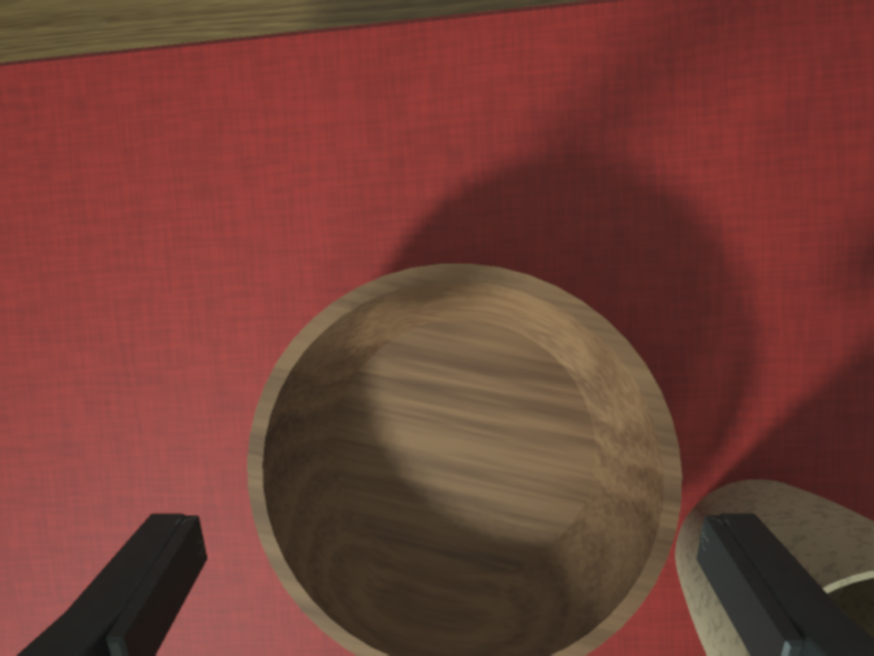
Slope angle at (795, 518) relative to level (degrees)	86
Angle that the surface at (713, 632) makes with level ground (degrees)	87
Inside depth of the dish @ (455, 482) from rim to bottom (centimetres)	2.4
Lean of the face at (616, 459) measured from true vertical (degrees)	31
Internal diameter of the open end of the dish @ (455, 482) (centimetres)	9.1
